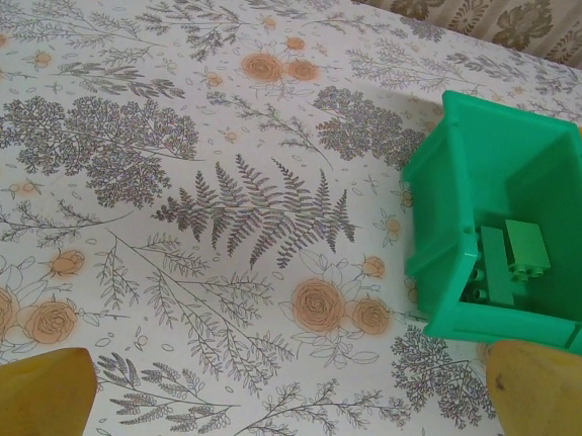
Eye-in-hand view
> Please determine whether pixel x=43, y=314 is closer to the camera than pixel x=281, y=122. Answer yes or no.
Yes.
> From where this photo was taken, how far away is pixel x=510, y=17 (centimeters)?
48.9 cm.
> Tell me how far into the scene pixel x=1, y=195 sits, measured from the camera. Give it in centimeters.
27.2 cm.
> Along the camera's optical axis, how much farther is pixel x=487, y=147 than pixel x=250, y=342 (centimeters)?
7.9 cm.
